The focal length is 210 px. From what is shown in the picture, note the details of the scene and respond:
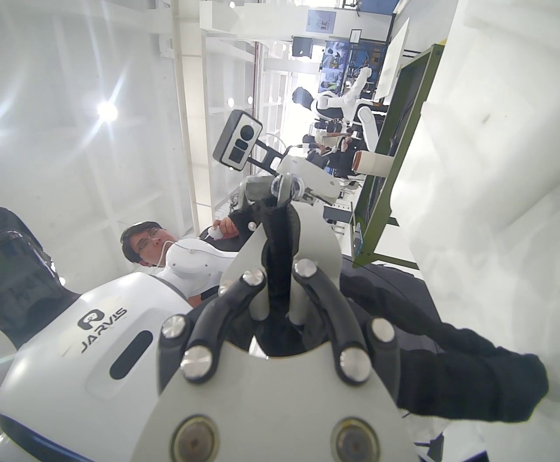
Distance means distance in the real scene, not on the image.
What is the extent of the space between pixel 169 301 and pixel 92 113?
3.94m

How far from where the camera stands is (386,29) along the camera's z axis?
4079 mm

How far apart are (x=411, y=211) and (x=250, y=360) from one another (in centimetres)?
44.0

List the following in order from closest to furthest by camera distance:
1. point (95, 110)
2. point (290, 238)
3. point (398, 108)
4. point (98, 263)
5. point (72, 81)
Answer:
point (290, 238)
point (398, 108)
point (72, 81)
point (95, 110)
point (98, 263)

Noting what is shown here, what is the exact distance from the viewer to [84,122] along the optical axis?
280.0 cm

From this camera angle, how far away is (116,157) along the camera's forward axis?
331.5 centimetres

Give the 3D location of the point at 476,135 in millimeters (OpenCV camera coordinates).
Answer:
(240, -104, 239)

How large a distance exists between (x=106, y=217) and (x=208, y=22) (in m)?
4.00

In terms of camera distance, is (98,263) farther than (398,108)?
Yes

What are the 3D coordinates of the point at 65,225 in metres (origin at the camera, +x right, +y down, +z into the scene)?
(-3.107, 0.058, 2.862)

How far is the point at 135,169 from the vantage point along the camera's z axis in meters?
3.65

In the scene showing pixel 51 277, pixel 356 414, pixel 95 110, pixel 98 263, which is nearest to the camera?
pixel 356 414

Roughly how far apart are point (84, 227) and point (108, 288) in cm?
387.1

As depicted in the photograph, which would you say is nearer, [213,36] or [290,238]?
[290,238]

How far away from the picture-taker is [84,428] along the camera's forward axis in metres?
0.22

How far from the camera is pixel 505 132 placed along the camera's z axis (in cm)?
19.4

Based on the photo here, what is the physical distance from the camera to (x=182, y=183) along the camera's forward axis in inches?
182.95

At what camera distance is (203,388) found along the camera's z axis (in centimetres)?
5.3

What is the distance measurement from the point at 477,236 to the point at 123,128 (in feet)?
14.50

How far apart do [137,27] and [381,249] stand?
474.8cm

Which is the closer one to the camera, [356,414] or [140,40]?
[356,414]

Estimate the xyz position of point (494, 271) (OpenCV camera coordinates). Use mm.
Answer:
(213, 49, 194)

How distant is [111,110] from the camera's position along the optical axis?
3085 mm
